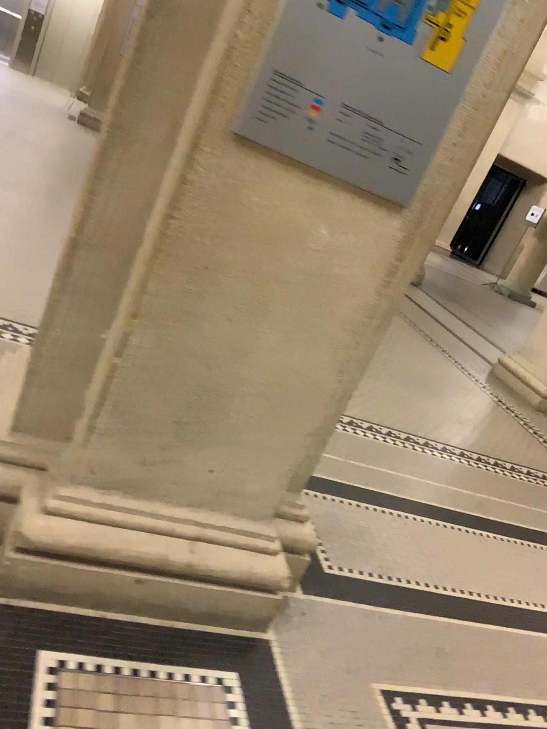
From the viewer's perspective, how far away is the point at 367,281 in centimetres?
151

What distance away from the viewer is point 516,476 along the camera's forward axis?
3.73 metres

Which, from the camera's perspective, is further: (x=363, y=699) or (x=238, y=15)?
(x=363, y=699)

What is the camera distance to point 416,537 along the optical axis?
2.64 meters

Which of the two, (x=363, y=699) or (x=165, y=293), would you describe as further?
(x=363, y=699)

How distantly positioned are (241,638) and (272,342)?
32.0 inches

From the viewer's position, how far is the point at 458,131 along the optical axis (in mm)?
1381

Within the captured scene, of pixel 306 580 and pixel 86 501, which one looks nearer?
pixel 86 501

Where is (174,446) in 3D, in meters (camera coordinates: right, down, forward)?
(-0.24, 0.20, 1.59)

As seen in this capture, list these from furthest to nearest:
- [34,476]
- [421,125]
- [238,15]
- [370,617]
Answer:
[370,617] > [34,476] > [421,125] > [238,15]

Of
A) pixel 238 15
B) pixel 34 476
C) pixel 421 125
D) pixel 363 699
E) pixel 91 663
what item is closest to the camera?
pixel 238 15

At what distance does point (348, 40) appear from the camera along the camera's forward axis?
1260 millimetres

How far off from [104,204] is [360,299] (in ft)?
2.06

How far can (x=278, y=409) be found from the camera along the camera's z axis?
1611 millimetres

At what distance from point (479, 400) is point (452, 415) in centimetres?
75

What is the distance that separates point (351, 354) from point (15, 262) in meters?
2.58

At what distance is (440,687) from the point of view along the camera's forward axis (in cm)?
189

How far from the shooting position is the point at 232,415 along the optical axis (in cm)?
159

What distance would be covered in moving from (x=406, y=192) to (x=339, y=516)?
4.88ft

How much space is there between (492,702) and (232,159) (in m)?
1.70

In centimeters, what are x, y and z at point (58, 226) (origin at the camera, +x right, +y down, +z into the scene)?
(-142, -91, 429)

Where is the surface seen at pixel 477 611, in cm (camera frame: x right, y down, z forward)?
(73, 88, 233)

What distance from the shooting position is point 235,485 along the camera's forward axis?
5.52ft
